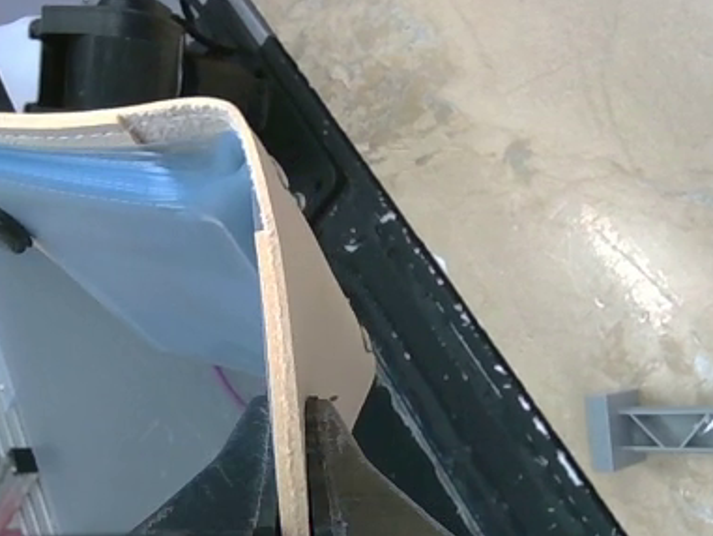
Q1. Estimate the camera's range to the spot at (335, 158).
A1. Around 456 millimetres.

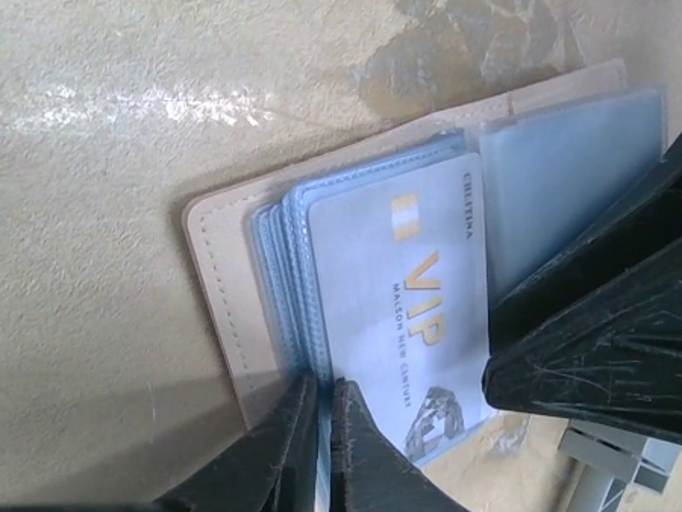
Q2. Estimate the camera's range to the spot at (120, 31).
A2. Around 118 millimetres.

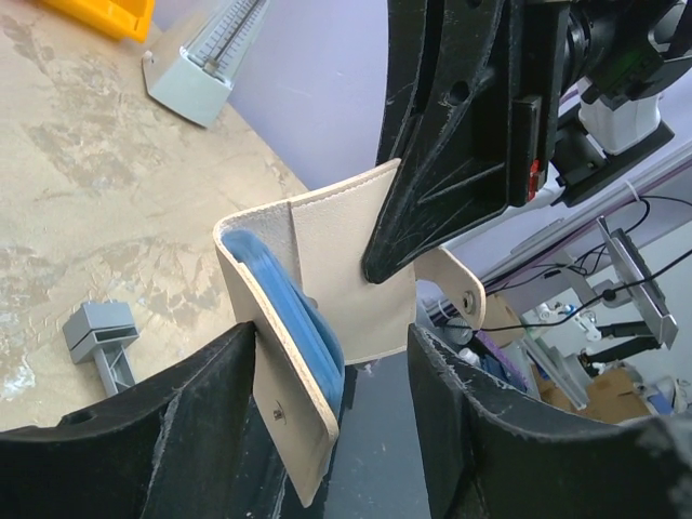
Q3. Estimate the camera's range to the spot at (228, 442).
A3. Around 112 millimetres.

